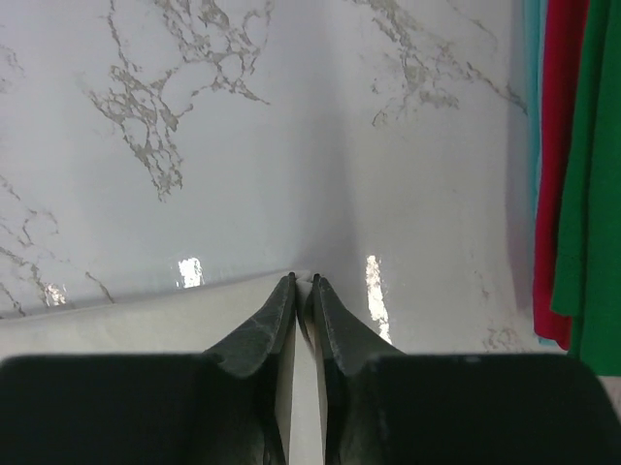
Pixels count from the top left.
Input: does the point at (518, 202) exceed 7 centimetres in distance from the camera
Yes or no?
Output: Yes.
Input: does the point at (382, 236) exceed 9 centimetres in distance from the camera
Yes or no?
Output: Yes.
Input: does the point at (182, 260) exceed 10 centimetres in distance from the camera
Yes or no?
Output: Yes.
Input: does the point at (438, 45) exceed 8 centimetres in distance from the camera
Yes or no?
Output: Yes.
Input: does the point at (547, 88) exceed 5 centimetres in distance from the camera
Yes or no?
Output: Yes.
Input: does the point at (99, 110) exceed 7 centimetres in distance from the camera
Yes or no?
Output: Yes.
